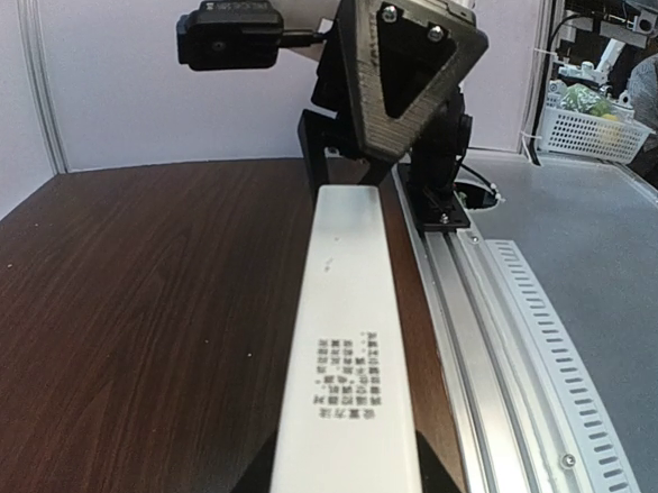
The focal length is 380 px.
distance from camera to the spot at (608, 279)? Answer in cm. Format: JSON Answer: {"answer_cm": 35.8}
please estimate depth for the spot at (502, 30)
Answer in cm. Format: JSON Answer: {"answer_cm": 55.7}
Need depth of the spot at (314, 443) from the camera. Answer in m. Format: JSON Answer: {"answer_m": 0.068}
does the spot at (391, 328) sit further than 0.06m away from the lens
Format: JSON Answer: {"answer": true}
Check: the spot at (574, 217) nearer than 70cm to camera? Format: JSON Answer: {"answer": true}
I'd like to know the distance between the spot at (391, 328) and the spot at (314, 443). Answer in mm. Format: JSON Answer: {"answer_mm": 39}
